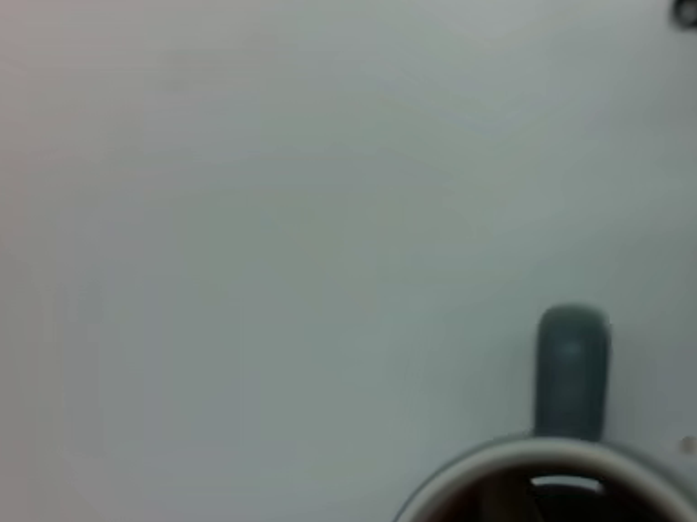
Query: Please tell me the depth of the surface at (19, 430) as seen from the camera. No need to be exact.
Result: Looks like 364 millimeters.
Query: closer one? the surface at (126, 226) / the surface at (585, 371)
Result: Pretty sure it's the surface at (585, 371).
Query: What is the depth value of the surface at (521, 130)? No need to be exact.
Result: Roughly 350 millimeters from the viewpoint.
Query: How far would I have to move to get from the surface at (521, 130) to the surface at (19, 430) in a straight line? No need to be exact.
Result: Looks like 189 millimeters.
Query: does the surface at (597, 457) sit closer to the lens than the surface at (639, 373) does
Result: Yes
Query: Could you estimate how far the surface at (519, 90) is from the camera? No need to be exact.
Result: About 353 millimeters from the camera.
